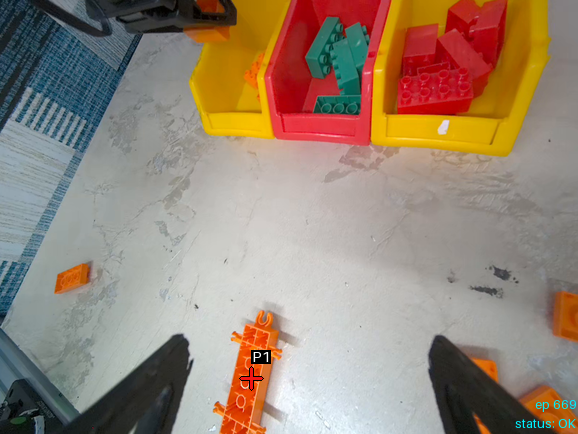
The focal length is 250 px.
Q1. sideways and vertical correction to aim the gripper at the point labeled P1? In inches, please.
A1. left by 2.2 inches; down by 6.2 inches

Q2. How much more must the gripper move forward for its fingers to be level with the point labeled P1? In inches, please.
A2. 3.5 inches

